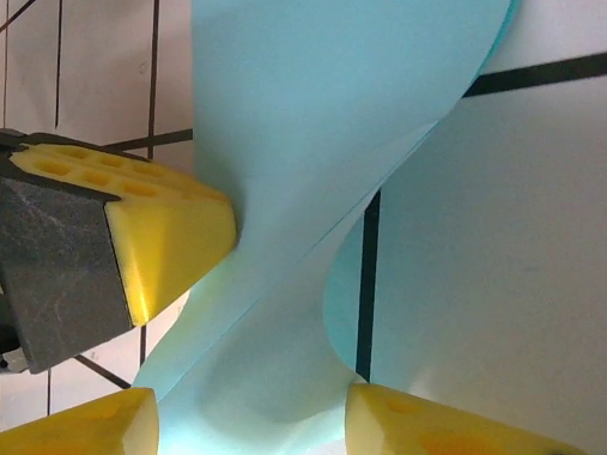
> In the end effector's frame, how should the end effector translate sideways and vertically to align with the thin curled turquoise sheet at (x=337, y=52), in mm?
Right 22 millimetres, up 61 millimetres.
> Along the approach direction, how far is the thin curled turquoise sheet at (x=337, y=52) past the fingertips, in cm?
5.7 centimetres.
